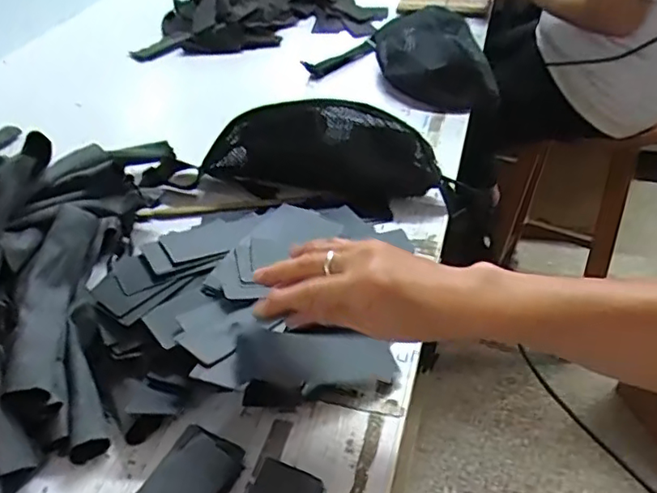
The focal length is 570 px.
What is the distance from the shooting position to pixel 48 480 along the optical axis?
432mm

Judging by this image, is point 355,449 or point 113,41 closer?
point 355,449

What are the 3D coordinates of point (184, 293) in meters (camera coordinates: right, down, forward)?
(-0.129, 0.042, 0.510)

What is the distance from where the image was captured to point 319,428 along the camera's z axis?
1.490 feet

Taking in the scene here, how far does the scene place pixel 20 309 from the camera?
1.493 feet

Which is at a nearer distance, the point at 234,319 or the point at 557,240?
the point at 234,319

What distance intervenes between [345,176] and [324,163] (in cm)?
3.0

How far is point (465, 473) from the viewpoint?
48.40 inches

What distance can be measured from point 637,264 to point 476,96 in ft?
3.964

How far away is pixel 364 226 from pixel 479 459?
33.81 inches

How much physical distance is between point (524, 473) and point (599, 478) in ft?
0.479

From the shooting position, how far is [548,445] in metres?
1.260

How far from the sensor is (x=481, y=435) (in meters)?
1.294

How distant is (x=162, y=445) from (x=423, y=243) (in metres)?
0.328

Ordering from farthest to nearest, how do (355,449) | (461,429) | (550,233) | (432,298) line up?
(550,233)
(461,429)
(355,449)
(432,298)

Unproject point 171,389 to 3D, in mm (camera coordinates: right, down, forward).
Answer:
(-125, 114, 455)

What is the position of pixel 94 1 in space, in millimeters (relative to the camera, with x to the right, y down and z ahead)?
(-506, -530, 1234)

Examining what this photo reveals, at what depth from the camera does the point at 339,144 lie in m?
0.678

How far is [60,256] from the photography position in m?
0.504

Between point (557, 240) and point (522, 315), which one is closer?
point (522, 315)

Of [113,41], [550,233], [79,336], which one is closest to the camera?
[79,336]

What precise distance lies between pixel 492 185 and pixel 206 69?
0.833m

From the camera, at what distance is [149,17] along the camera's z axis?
117.3 cm
